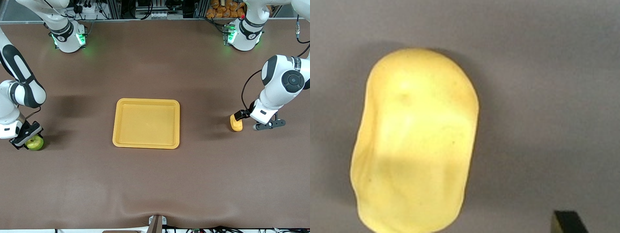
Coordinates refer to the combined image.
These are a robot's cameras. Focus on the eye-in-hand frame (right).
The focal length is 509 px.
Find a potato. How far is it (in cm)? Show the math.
Location: (415, 141)
Edges: (357, 134), (471, 156)
Size in the image = sqrt((471 - 357)**2 + (156 - 134)**2) = 116 px
True size ~ 5.6 cm
Distance = focal length * true size / size in the image = 509 * 5.6 / 116 = 24.6 cm
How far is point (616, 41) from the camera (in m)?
0.265
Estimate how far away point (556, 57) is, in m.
0.267
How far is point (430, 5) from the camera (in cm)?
26.2
